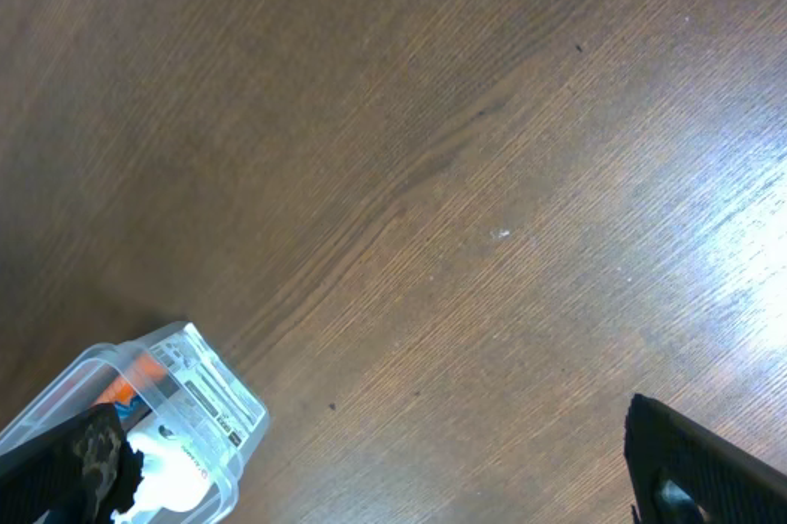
<question>What's the z-distance of the container at (215,411) from the camera? [mm] A rough figure will do.</question>
<answer>340 mm</answer>
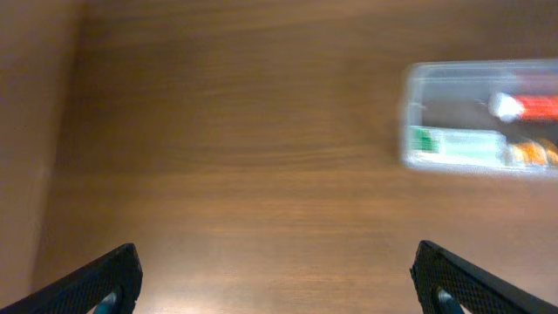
<question>What's the z-distance of the white cap at (506,108) from the camera? [mm] A rough figure will do.</question>
<answer>391 mm</answer>
